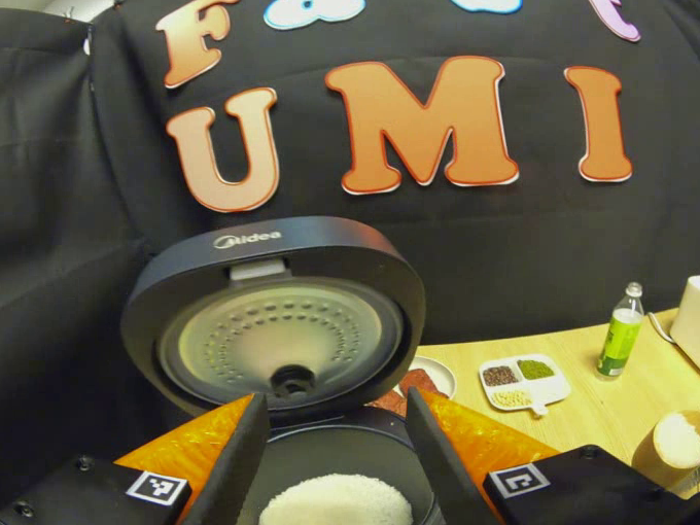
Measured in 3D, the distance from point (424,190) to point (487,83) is 28.3 cm.
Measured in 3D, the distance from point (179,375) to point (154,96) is 85.1 cm.
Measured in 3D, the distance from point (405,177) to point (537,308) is 44.5 cm.
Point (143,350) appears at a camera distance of 20.0 cm.
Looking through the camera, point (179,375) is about 24.3 cm away.
